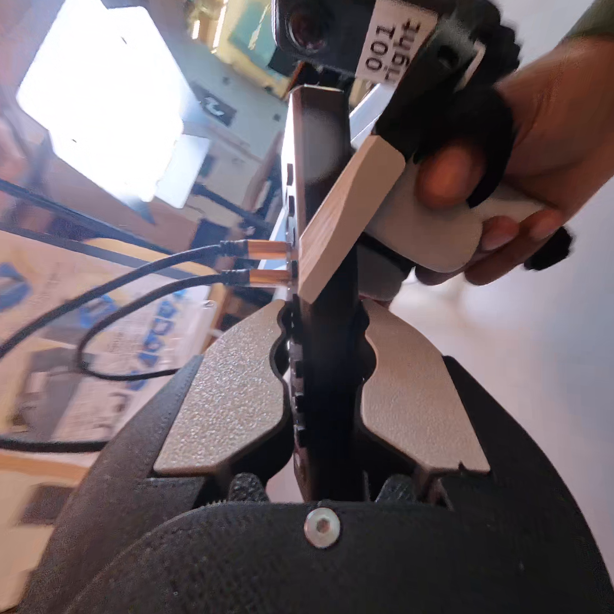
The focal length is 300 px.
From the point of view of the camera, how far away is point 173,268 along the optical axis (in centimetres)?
51.7

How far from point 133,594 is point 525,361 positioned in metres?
0.226

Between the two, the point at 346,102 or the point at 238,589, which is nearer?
the point at 238,589

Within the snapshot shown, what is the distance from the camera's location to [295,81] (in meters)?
3.200

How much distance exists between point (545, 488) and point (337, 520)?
4.3 cm

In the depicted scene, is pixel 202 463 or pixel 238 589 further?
pixel 202 463

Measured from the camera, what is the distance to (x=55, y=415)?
399mm

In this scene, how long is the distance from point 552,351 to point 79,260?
60.0 cm

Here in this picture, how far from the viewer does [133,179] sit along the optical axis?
2.175 feet

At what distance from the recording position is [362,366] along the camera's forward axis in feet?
0.344

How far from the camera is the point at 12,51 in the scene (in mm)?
3609

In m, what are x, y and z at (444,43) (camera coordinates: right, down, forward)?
(0.046, -0.087, 0.102)

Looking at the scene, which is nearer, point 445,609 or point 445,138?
point 445,609

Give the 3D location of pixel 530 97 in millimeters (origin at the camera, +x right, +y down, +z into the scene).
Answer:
(88, -81, 116)

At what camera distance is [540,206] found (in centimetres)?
13.8

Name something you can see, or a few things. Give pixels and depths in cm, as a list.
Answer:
- black usb hub [317,183]: 11.5 cm

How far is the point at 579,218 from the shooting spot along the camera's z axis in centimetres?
19.6

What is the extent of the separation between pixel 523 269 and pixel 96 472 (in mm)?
265
